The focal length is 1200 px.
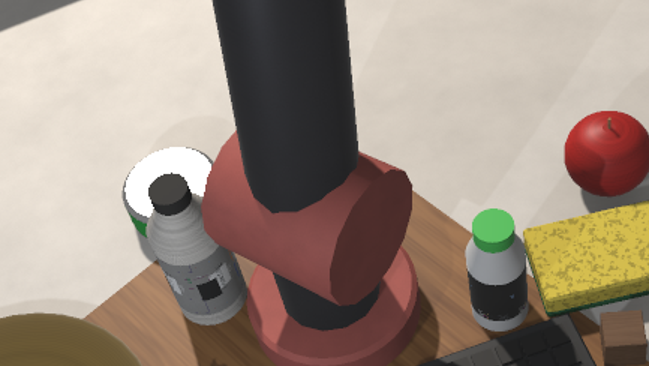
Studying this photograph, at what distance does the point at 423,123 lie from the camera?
1.066 meters

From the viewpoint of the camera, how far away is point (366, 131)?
107.1cm

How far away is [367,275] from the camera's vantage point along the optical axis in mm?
841

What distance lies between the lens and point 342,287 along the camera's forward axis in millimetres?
814

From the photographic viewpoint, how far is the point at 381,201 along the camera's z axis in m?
0.815

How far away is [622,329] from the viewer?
0.871 m

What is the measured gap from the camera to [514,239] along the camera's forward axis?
0.860 m

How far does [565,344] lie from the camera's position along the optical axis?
889 mm
